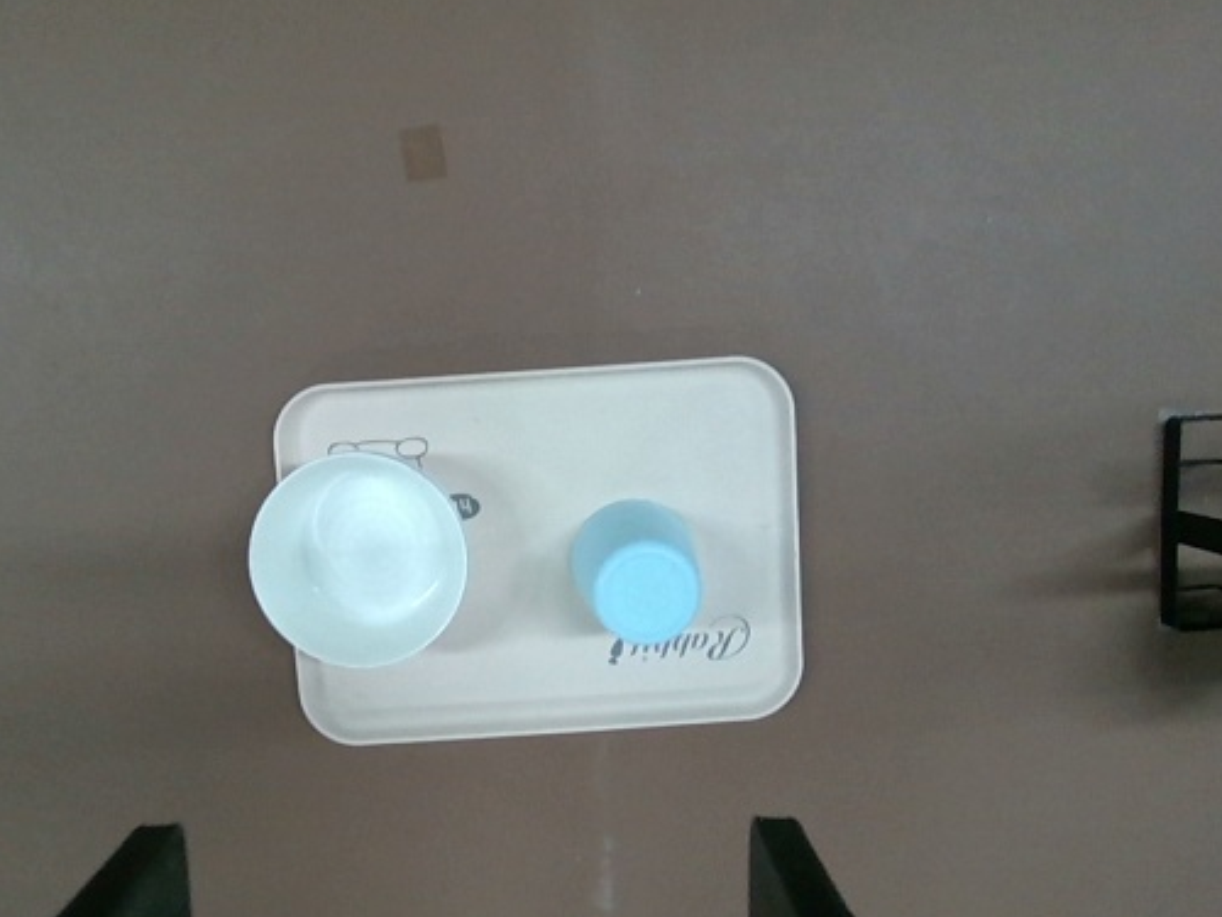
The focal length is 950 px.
- How wide is the white bowl located at 360,563, so I know how far to open the claw? Tell me briefly.
- Looks like 119 millimetres.
- How far back from the lens is the beige tray located at 722,409? Tell me briefly.
- Close to 559 millimetres.
- How far is the light blue cup located at 636,568 from where the picture was taken? Answer in a sentence.
- I'd estimate 484 millimetres.
